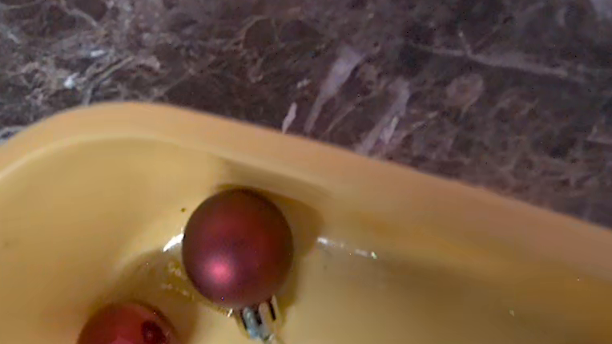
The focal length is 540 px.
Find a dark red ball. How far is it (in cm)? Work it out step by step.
Pixel: (239, 242)
Opposite edges: (211, 196), (263, 300)
Span in the image = sqrt((263 - 211)**2 + (300 - 196)**2) = 116 px
True span ~ 2.7 cm
Depth = focal length * true span / span in the image = 540 * 2.7 / 116 = 12.6 cm
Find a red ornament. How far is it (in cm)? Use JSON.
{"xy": [126, 342], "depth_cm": 14.1}
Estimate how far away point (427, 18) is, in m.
0.137
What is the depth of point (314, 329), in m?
0.145
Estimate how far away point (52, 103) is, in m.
0.174
